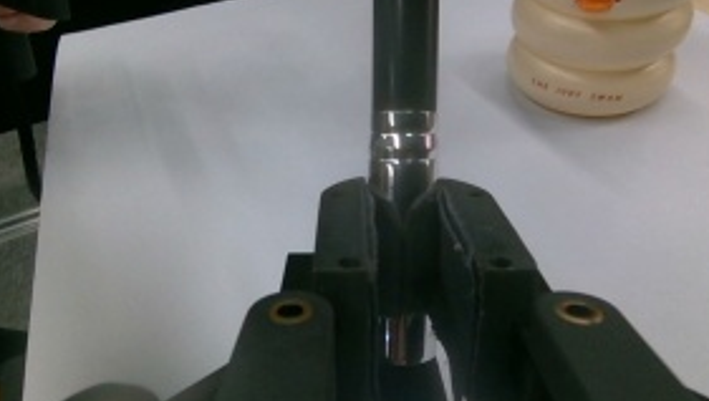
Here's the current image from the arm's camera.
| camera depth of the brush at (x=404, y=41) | 80mm |
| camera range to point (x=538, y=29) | 322mm |
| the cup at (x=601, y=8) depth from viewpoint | 285mm |
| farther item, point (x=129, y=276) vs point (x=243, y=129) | point (x=243, y=129) |
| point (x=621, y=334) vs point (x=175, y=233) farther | point (x=175, y=233) |
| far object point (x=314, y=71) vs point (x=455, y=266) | point (x=314, y=71) |
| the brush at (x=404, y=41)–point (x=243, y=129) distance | 303mm |
